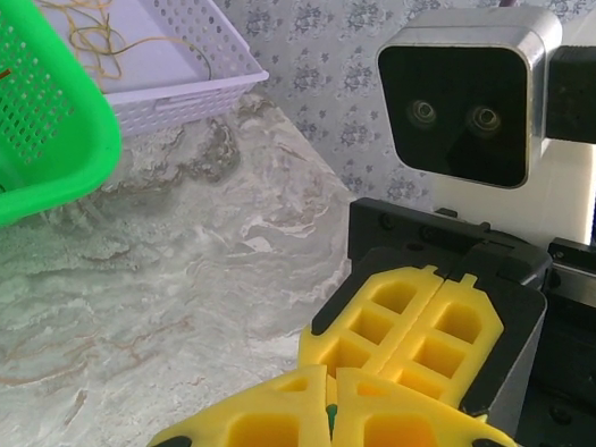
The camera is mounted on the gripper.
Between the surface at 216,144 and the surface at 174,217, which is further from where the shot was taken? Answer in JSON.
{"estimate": "surface at 216,144"}
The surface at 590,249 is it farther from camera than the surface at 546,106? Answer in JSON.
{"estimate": true}
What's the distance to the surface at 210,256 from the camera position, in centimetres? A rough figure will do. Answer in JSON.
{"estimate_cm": 44}
